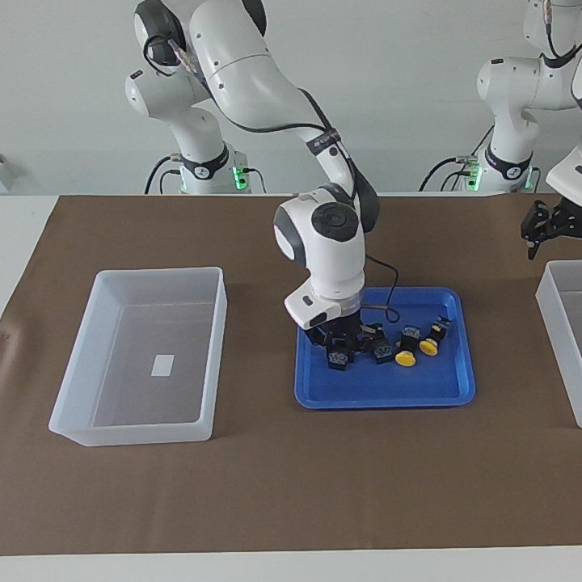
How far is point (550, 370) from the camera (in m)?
0.967
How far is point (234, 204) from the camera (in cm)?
121.8
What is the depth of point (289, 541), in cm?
78.7
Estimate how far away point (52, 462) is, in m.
0.845
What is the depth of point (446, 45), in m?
1.597
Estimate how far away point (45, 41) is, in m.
1.529
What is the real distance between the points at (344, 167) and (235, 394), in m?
0.462
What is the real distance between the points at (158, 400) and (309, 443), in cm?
29.5
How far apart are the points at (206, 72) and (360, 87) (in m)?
1.038
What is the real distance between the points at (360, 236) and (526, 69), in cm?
68.0
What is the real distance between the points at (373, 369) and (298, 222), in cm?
35.3
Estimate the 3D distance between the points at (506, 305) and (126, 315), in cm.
79.4
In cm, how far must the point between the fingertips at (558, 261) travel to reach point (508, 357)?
25.4
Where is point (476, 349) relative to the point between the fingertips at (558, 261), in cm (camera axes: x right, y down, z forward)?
-9.2, 16.5, 18.2
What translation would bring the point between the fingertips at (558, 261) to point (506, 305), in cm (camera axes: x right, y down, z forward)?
-1.2, 7.8, 25.1
